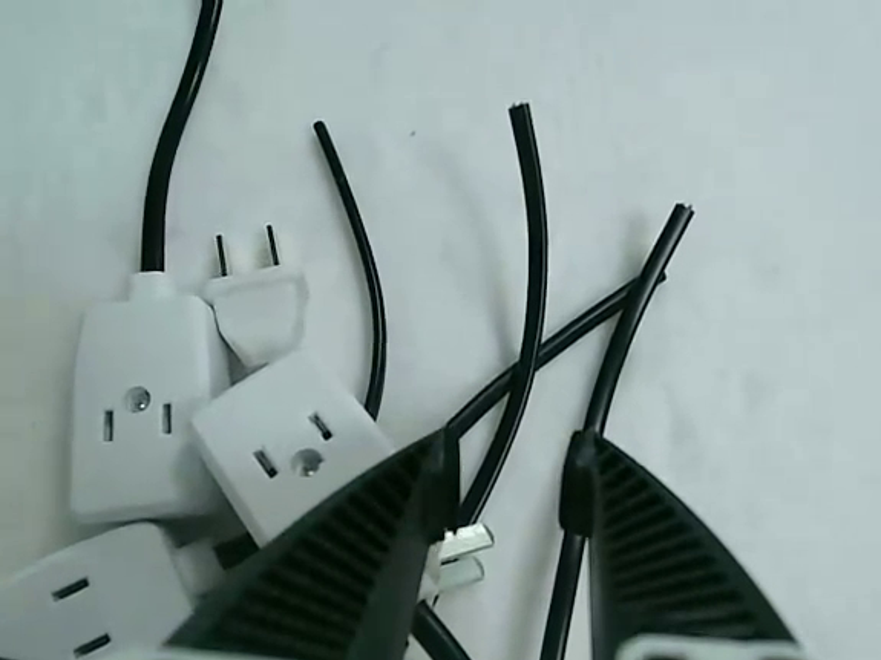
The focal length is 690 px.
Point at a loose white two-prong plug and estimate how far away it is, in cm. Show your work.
Pixel: (258, 307)
Edges: (215, 313), (299, 271)
Size in pixels = sqrt((299 - 215)**2 + (313 - 271)**2) = 94 px
True size ~ 2.2 cm
Distance = focal length * true size / size in pixels = 690 * 2.2 / 94 = 16.1 cm
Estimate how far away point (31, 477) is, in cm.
16.5
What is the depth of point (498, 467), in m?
0.171
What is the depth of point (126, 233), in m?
0.183
